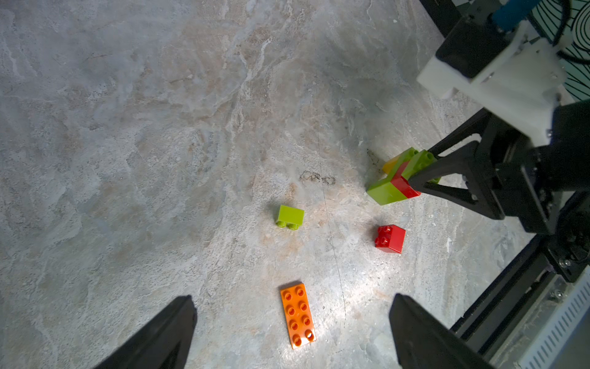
How much does the wrist need to advance for the fingertips to be even with the orange brick at (x=296, y=304), in inches? Digits only.
4.2
How far must you still advance to be level with the lime green brick at (x=289, y=218), in inches? Digits only.
6.0
